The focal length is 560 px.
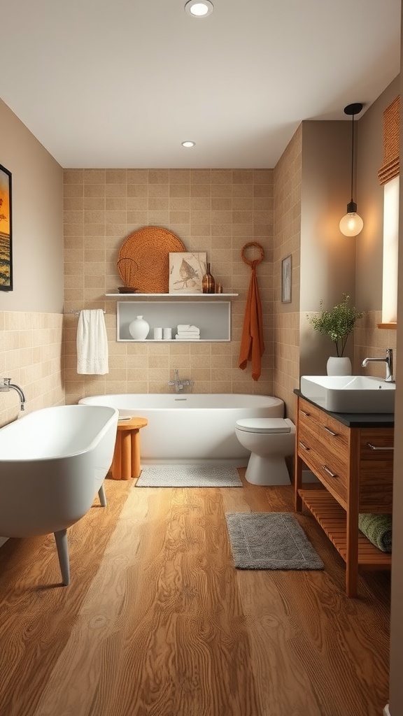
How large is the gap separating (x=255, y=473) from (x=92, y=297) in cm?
234

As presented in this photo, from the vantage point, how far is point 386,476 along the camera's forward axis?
96.0 inches

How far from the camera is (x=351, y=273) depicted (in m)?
4.10

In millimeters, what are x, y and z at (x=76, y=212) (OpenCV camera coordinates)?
(-1191, -1391, 5309)

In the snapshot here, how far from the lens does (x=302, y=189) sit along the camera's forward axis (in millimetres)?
4062

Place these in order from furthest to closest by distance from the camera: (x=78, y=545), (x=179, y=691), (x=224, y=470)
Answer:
(x=224, y=470) > (x=78, y=545) > (x=179, y=691)

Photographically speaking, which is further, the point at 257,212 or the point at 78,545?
the point at 257,212

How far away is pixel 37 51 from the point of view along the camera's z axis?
298cm

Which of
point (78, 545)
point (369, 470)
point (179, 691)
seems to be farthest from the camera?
point (78, 545)

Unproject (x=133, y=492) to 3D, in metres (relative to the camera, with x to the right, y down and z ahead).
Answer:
(-0.50, 0.99, 4.10)

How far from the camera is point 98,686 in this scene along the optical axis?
6.21 feet

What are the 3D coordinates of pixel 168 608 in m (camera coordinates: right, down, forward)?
(-0.14, 1.09, 2.43)

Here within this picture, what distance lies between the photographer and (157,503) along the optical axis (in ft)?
12.6

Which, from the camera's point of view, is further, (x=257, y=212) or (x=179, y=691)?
(x=257, y=212)

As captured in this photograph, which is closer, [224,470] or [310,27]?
[310,27]

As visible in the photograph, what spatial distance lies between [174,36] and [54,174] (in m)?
2.43

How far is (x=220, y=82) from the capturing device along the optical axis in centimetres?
336

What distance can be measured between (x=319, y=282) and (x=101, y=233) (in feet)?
7.52

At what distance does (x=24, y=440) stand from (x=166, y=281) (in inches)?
95.0

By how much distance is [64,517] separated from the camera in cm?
250

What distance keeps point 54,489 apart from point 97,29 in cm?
223

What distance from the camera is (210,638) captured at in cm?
219

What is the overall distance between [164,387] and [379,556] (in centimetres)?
316
